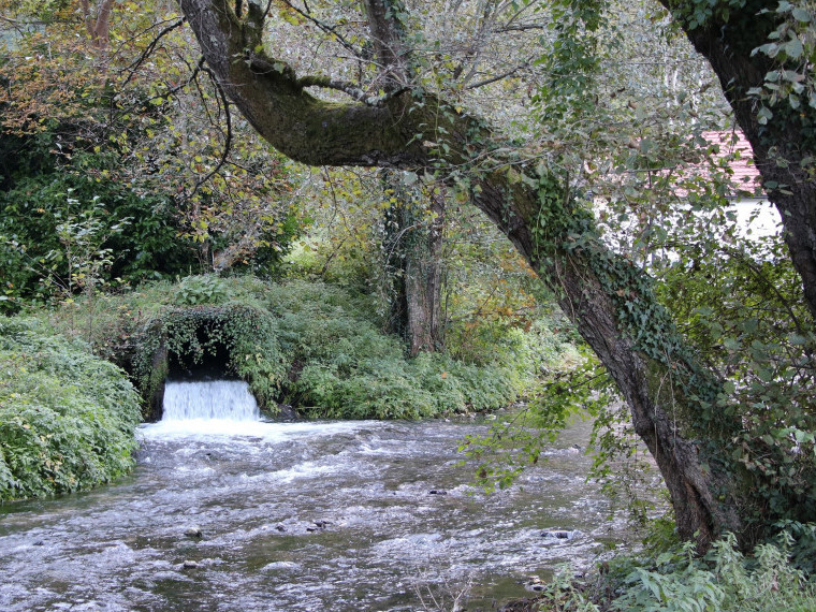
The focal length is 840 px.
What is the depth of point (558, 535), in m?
7.59
